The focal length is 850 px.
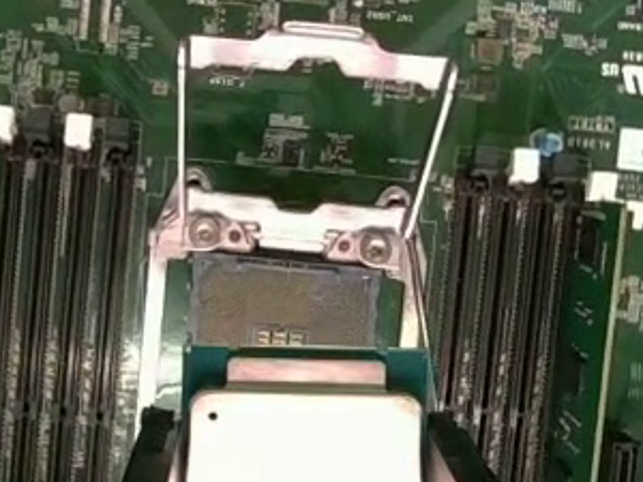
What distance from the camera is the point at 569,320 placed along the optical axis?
238 millimetres

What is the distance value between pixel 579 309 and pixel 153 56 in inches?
5.24

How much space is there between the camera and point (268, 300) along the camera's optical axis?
0.776 ft

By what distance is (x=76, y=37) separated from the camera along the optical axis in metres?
0.227

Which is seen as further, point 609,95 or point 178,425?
point 609,95

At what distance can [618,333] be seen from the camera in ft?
0.817

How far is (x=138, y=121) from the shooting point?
232mm

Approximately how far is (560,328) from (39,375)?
0.474 ft

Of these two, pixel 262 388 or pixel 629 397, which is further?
pixel 629 397

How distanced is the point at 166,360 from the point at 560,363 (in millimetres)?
108

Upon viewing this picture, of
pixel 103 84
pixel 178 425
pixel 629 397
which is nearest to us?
pixel 178 425

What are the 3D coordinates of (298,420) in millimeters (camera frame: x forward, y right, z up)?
(152, -4, -31)

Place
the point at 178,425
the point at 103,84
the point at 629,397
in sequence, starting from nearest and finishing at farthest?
the point at 178,425 → the point at 103,84 → the point at 629,397

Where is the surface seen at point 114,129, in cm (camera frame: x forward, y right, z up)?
(21.3, -5.3, 2.8)

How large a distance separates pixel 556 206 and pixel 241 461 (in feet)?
0.404

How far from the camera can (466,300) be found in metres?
0.241

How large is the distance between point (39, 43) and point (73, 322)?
7.8 cm

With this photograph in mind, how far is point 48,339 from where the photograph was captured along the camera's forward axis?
0.771 ft

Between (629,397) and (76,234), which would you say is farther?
(629,397)

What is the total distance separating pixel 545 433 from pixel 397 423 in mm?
108

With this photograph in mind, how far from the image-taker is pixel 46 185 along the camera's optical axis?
0.228 meters

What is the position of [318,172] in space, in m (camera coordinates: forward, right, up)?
(0.236, -0.001, 0.019)

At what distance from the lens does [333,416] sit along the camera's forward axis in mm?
152
